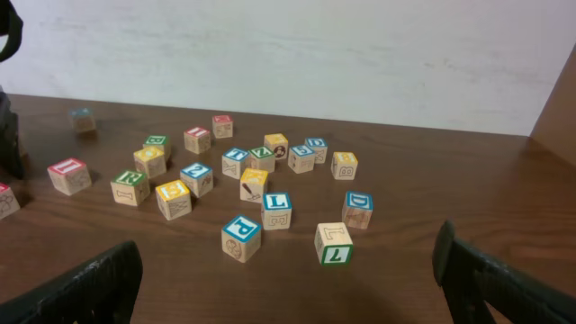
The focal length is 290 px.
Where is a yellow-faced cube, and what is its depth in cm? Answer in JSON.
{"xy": [173, 193], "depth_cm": 33.0}
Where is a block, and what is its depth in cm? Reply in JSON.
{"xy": [243, 229], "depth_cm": 28.6}
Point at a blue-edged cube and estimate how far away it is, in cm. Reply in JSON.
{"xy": [274, 211], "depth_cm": 31.9}
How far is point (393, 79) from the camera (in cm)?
58.0
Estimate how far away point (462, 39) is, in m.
0.54
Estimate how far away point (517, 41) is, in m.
0.54
